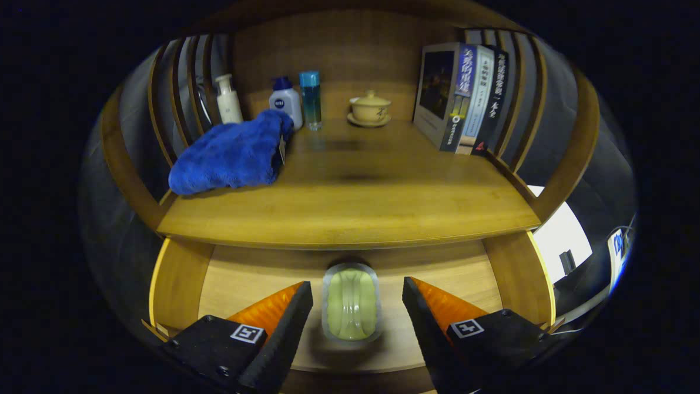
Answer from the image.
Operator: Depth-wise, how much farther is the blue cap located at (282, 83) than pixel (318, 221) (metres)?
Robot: 0.104
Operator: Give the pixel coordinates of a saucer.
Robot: (369, 124)
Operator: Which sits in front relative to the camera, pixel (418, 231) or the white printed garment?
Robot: no white printed garment in this image
